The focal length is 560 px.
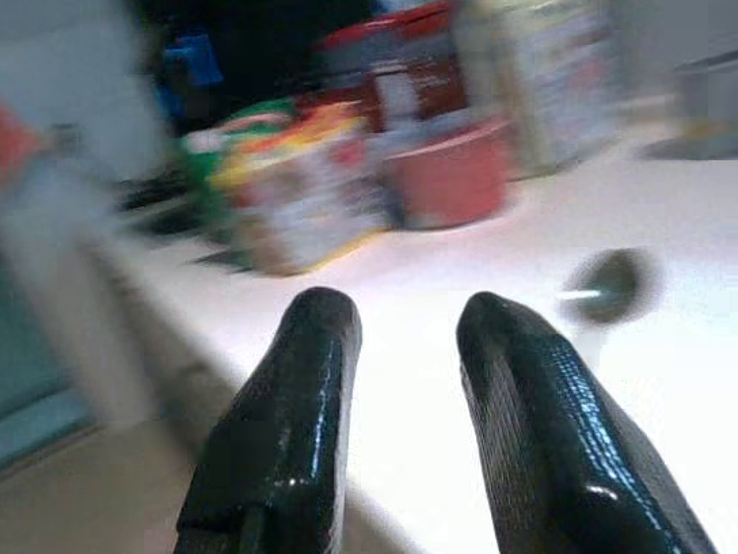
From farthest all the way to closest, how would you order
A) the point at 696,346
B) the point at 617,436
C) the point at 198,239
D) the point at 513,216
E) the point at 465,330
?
the point at 198,239 > the point at 513,216 > the point at 696,346 > the point at 465,330 > the point at 617,436

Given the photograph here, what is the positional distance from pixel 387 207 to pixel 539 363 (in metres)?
0.519

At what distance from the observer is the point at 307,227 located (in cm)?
53.5

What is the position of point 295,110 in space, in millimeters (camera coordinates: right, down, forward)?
(-83, -185, 615)

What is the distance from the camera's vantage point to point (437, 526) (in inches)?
8.18

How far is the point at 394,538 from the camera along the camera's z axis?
0.212 meters

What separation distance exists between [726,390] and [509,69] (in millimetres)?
423

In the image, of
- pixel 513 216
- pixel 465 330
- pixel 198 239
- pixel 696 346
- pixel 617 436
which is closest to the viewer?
pixel 617 436

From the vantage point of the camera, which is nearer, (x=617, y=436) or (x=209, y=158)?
(x=617, y=436)

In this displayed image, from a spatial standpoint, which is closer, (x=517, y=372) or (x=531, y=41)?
(x=517, y=372)

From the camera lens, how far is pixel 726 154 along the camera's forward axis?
46.9 cm

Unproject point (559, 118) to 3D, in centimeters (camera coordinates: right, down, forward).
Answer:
(19.6, -16.3, 57.0)

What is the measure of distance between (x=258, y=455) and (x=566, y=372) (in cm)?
3.9

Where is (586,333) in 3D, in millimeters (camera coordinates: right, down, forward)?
(112, 29, 288)

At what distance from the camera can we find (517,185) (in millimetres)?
600

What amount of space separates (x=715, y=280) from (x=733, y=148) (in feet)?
0.763

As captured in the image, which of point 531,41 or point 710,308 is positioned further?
point 531,41

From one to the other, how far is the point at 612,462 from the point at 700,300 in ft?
0.878

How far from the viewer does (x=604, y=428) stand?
2.51 inches

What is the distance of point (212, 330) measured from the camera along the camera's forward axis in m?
0.481

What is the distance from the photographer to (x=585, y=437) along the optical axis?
6.3 centimetres

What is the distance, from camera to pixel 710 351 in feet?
0.818

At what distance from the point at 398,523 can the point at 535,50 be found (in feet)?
1.575
